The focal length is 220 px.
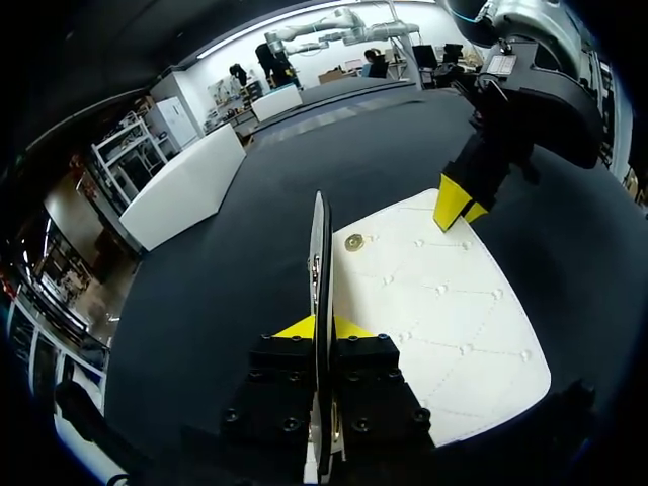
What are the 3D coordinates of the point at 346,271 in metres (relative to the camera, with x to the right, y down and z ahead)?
(0.020, 0.026, 0.180)

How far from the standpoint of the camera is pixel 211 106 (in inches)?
168.18

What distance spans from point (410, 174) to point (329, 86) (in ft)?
6.528

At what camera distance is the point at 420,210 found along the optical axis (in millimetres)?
184

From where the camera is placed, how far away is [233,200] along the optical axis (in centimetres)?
47.4

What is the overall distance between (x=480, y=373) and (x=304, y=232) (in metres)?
0.270

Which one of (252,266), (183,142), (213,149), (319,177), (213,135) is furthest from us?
(183,142)

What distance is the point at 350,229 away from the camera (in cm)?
20.7

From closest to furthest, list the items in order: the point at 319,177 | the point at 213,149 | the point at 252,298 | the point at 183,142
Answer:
the point at 252,298 < the point at 319,177 < the point at 213,149 < the point at 183,142

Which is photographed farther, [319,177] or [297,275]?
[319,177]

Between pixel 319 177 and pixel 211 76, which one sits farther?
pixel 211 76

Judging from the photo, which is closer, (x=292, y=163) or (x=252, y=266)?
(x=252, y=266)

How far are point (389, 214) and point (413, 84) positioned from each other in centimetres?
125.4

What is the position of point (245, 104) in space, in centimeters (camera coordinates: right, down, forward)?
(-198.8, -347.7, 439.5)

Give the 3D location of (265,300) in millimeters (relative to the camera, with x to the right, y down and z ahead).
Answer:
(-70, 71, 246)

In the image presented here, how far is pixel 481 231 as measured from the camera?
206 millimetres

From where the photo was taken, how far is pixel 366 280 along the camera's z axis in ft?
0.549

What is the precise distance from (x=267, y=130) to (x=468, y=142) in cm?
116.7

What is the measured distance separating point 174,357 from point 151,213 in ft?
1.274

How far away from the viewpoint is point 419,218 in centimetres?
17.9

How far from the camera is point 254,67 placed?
3801 millimetres

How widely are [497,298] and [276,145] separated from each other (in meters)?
0.737

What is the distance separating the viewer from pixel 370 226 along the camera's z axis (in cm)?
19.9
